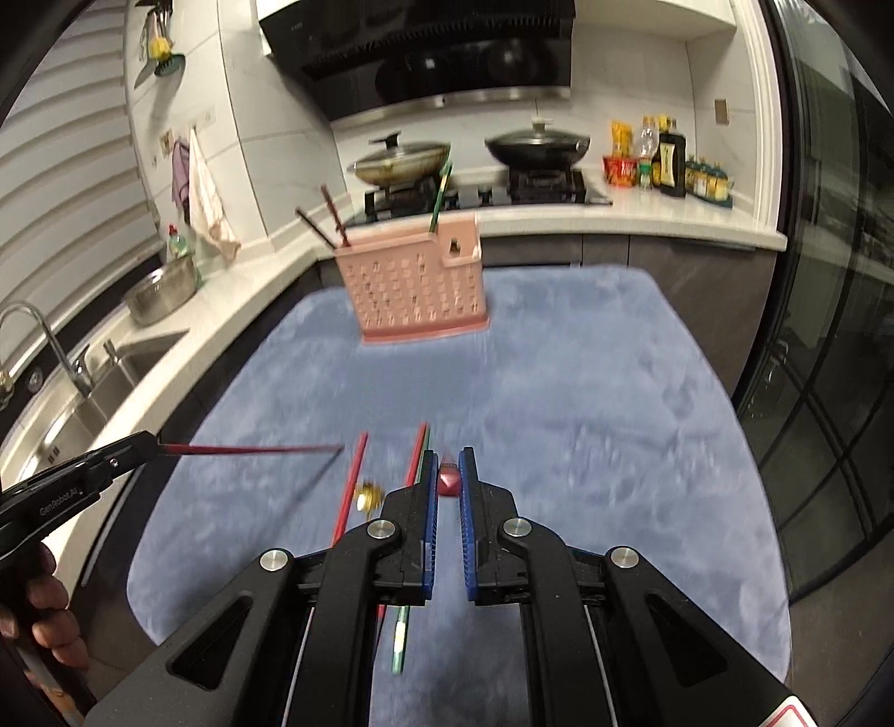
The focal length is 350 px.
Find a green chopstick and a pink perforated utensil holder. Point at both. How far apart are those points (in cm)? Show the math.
Green chopstick: at (402, 624), depth ≈ 20.7 cm
Pink perforated utensil holder: at (414, 283), depth ≈ 43.3 cm
Difference across the image ≈ 30.2 cm
Depth difference = 43.3 − 20.7 = 22.6 cm
Total distance = √(difference across the image² + depth difference²) = √(30.2² + 22.6²) = 37.7 cm
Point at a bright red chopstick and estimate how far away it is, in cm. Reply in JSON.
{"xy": [361, 443], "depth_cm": 35.4}
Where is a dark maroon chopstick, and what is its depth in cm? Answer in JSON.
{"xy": [330, 203], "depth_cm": 42.7}
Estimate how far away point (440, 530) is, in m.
0.269
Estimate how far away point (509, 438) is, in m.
0.331
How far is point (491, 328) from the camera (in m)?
0.476
